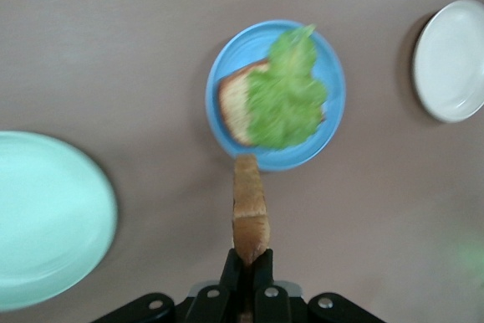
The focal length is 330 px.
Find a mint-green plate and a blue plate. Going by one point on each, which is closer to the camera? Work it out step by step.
Mint-green plate: at (58, 206), depth ≈ 37.9 cm
Blue plate: at (249, 45), depth ≈ 42.1 cm
Depths: 37.9 < 42.1
Answer: mint-green plate
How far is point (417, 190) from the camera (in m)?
0.59
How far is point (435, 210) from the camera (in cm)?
61.7
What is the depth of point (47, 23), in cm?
34.8
